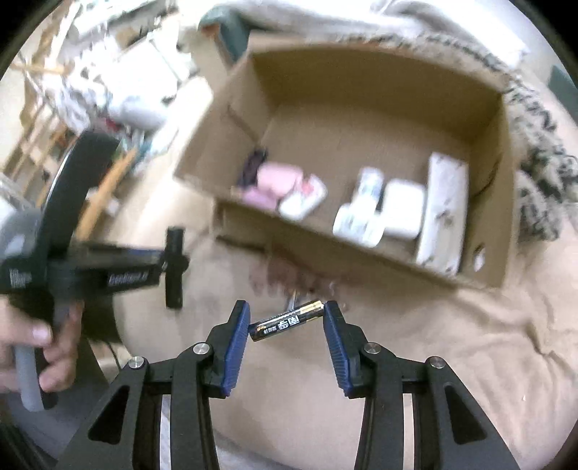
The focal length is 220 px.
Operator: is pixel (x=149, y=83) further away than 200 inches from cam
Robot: No.
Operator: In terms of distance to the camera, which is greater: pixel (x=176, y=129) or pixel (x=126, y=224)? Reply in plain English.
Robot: I think pixel (x=176, y=129).
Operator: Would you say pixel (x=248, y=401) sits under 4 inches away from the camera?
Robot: No.
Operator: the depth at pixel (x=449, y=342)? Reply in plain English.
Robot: Close to 6 inches.
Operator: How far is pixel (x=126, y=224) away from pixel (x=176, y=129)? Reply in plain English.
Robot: I'd say 31 inches.
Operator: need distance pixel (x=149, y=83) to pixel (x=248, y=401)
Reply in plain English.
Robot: That's roughly 114 inches.
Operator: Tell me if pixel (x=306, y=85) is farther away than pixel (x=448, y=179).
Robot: Yes.
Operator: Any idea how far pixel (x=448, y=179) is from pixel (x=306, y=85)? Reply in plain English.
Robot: They're about 8 inches apart.
